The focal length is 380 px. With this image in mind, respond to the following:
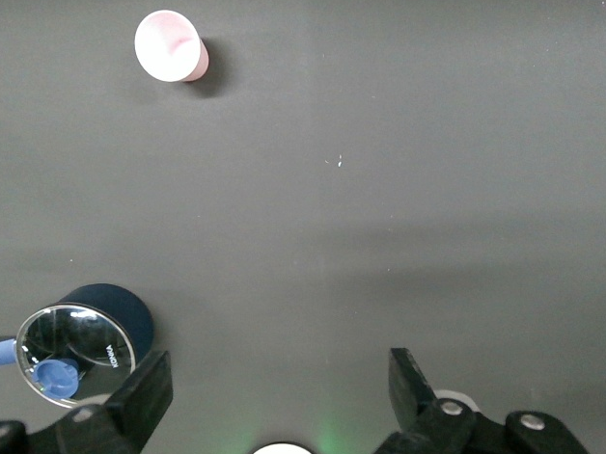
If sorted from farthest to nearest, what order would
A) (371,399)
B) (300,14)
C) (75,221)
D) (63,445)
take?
1. (371,399)
2. (75,221)
3. (300,14)
4. (63,445)

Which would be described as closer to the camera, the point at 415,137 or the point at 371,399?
the point at 415,137

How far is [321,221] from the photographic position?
0.569 meters

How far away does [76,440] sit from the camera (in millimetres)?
93

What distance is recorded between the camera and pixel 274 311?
606 millimetres

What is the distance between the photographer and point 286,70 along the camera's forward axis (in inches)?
20.40

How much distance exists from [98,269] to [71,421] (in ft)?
1.821

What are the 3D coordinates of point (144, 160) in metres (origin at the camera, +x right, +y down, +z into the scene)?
(-0.233, -0.098, 0.549)

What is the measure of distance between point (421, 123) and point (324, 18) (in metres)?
0.195

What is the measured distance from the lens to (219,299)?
602mm

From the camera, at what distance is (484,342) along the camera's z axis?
616 millimetres

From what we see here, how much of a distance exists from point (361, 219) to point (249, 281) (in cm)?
20.1

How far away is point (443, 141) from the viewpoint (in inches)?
21.21

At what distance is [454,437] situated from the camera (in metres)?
0.092

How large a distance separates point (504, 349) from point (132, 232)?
634mm

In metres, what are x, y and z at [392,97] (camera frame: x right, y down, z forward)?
(0.125, -0.181, 0.525)

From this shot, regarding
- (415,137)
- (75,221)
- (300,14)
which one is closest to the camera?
(300,14)

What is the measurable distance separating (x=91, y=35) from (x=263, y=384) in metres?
0.591

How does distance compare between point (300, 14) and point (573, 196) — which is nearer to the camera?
point (300, 14)

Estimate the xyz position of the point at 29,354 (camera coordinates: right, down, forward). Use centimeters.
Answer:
(-39.4, 18.4, 53.3)

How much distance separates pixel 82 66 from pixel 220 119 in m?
0.201

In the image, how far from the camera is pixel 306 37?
1.664 ft
